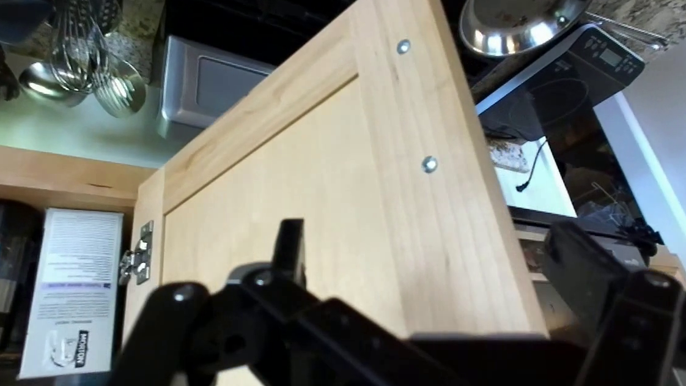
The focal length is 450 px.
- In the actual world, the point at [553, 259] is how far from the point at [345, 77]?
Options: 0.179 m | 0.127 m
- 0.179 m
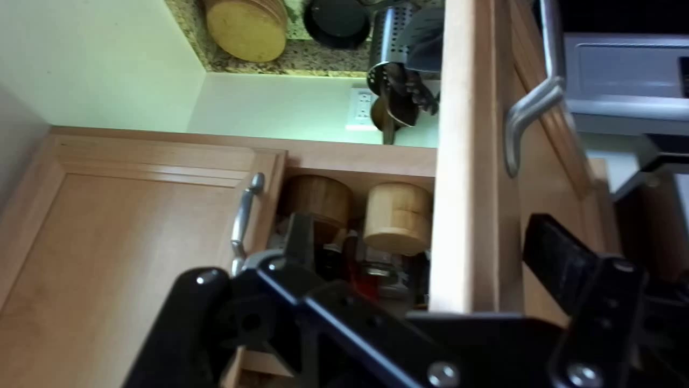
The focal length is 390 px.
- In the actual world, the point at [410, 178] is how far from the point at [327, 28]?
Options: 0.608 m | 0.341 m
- 0.608 m
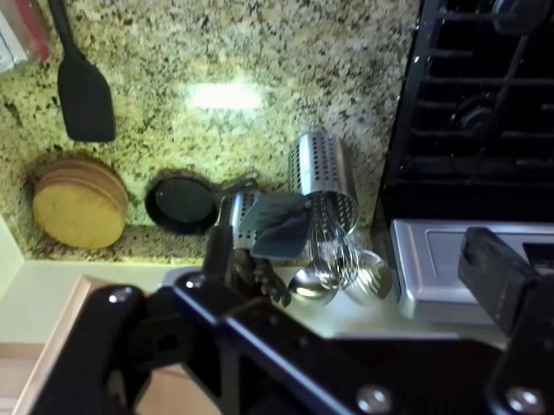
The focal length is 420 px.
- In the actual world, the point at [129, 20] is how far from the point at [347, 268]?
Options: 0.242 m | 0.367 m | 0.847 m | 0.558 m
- 0.558 m
